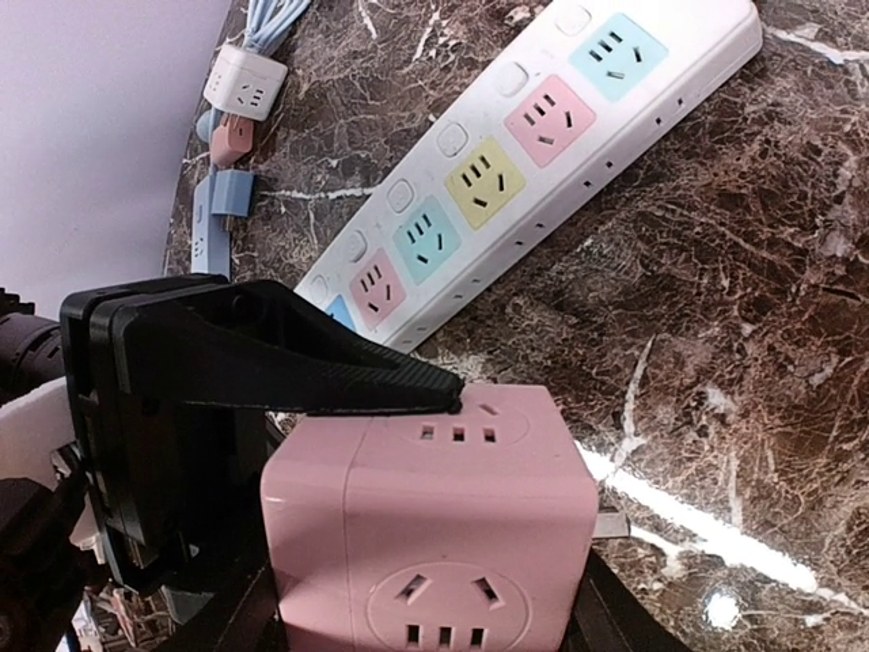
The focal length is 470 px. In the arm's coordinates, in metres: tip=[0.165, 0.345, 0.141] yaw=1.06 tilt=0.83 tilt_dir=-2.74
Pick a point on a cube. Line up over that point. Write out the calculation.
Cube: pixel (435, 516)
Where the gripper would land: (423, 563)
Offset right in the picture ≈ 0.016 m
Offset up in the picture ≈ 0.020 m
Picture right, in the arm's axes = (cos(yaw), sin(yaw)) = (cos(1.06), sin(1.06)) = (0.489, 0.872)
Picture up, in the arm's axes = (-sin(yaw), cos(yaw)) = (-0.872, 0.489)
Move = offset right · picture right + offset up · picture up = 0.016 · (0.489, 0.872) + 0.020 · (-0.872, 0.489) = (-0.010, 0.024) m
Target = tip + move = (0.165, 0.345) + (-0.010, 0.024) = (0.155, 0.369) m
Length of the move = √((-0.010)² + 0.024²) = 0.026 m
Lined up before the move (within 0.02 m)? 0.026 ≥ 0.02, so no
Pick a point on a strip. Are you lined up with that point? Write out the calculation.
Strip: pixel (543, 151)
Where the gripper would land: (423, 563)
Offset right in the picture ≈ -0.018 m, ignoring height (the point only appears right of the landing spot because of the viewpoint)
Offset up in the picture ≈ 0.129 m
Picture right, in the arm's axes = (cos(yaw), sin(yaw)) = (cos(1.06), sin(1.06)) = (0.489, 0.872)
Picture up, in the arm's axes = (-sin(yaw), cos(yaw)) = (-0.872, 0.489)
Move = offset right · picture right + offset up · picture up = -0.018 · (0.489, 0.872) + 0.129 · (-0.872, 0.489) = (-0.121, 0.047) m
Target = tip + move = (0.165, 0.345) + (-0.121, 0.047) = (0.044, 0.392) m
Length of the move = √((-0.121)² + 0.047²) = 0.130 m
Lined up (within 0.02 m)? 0.130 ≥ 0.02, so no
